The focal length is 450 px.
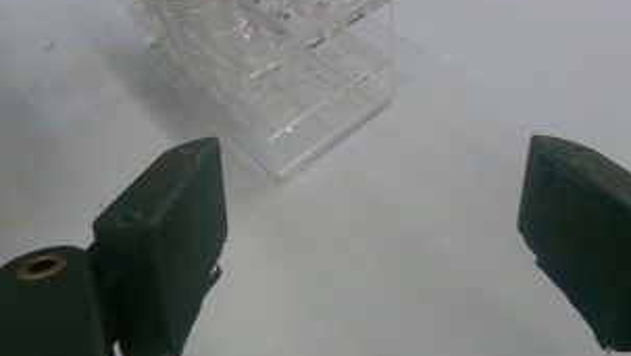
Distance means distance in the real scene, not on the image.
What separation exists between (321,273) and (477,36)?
181 millimetres

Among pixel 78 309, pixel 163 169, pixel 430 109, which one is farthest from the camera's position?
pixel 430 109

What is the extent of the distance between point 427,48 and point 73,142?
0.22m

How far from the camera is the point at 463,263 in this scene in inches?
7.74

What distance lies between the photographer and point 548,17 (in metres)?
0.28

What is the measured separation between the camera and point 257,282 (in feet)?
0.67

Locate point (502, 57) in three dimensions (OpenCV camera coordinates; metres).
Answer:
(0.113, -0.073, 0.265)

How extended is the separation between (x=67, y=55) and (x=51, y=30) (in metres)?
0.04

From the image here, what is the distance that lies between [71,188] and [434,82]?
208 millimetres

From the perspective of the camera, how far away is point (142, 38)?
315 millimetres

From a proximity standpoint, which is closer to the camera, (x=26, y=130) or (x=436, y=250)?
(x=436, y=250)

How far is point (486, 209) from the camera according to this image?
0.21 meters

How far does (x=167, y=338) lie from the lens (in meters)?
0.08

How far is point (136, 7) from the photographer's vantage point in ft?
0.92

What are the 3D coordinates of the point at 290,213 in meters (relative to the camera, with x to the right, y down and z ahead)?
(-0.012, 0.017, 0.222)

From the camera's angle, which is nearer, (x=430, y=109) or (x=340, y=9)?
(x=340, y=9)

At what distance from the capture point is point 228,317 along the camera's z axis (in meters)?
0.20
